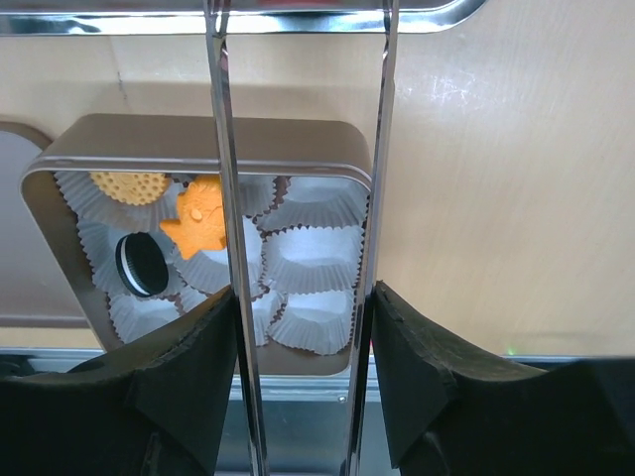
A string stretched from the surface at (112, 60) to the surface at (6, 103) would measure 0.072 meters.
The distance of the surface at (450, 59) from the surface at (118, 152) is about 0.181 meters.
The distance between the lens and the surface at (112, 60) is 0.209 meters.
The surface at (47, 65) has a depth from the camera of 0.210 meters.
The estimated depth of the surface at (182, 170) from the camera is 0.188 meters.
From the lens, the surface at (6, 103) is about 0.223 meters away.
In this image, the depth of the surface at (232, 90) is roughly 0.221 meters.
